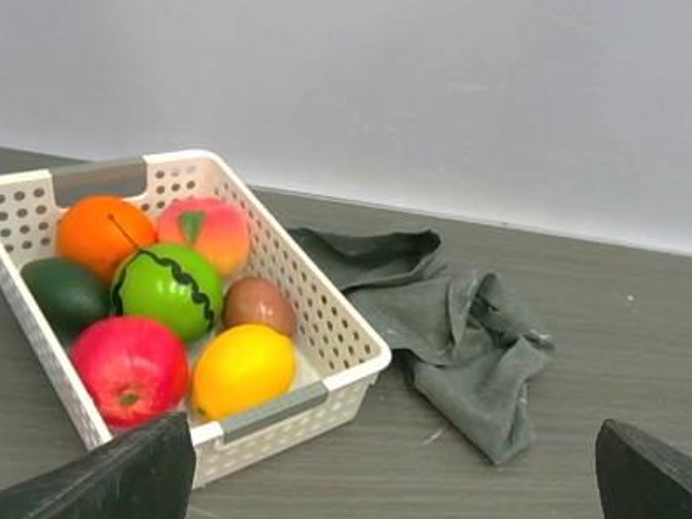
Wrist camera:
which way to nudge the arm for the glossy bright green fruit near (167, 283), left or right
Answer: left
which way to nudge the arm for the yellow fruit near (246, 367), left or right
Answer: left
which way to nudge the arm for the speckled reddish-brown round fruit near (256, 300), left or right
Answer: left
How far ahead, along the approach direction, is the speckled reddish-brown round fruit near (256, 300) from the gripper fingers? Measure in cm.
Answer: 29.8
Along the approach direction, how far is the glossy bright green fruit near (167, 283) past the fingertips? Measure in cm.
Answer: 27.5
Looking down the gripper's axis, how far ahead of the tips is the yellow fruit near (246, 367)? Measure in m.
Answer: 0.220
